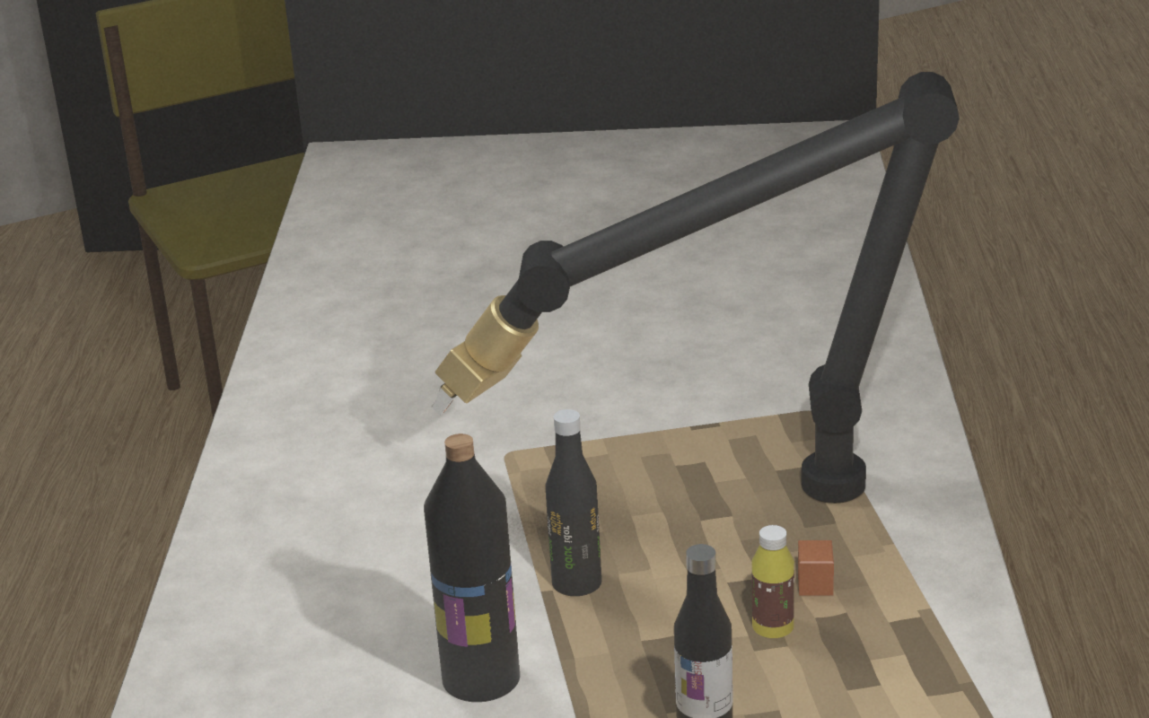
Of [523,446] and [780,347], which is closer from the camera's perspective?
[523,446]

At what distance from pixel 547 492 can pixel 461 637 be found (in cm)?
22.8

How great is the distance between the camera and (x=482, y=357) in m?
2.35

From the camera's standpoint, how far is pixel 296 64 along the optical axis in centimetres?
348.2

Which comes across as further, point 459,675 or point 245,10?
point 245,10

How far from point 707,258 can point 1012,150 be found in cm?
225.9

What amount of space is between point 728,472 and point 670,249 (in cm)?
66.7

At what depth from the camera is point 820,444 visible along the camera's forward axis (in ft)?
7.95

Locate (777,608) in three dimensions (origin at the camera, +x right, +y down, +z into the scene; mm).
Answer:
(229, 282, 2186)

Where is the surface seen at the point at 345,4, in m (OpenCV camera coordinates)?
(-0.405, -0.625, 3.426)

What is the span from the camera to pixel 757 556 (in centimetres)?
217.4

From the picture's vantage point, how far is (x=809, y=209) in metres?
3.20

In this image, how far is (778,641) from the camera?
2201 millimetres

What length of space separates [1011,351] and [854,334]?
75.54 inches

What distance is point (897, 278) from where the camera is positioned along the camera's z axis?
116.77 inches

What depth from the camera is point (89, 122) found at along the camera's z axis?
183.07 inches

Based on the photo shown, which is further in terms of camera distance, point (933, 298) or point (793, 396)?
point (933, 298)
